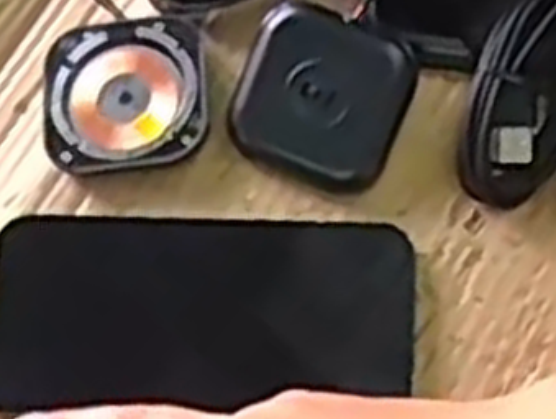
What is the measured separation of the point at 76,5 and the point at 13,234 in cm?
10.1

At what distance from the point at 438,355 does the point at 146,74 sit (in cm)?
14.7

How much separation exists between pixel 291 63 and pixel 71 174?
8.8 cm

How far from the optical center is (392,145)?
1.509ft

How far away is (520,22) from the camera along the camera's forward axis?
44.2 cm

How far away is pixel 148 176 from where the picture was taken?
463 mm

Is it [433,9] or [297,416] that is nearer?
[297,416]

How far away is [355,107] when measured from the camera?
1.484ft

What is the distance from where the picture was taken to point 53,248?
45.3 centimetres

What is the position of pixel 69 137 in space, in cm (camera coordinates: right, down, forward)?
(-7.5, -2.6, 47.0)

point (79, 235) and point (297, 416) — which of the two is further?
point (79, 235)

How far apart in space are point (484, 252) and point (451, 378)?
1.84 inches

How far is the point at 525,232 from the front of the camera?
17.67 inches

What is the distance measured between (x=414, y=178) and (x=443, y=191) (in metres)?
0.012

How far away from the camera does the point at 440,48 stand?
46.9 cm

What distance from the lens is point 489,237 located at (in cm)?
44.8

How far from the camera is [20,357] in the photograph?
1.433 ft

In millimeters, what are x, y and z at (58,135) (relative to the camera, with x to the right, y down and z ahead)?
(-79, -27, 470)

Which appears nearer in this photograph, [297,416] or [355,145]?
[297,416]

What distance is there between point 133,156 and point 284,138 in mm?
54

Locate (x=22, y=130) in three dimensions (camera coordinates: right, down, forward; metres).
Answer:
(-0.095, -0.029, 0.486)
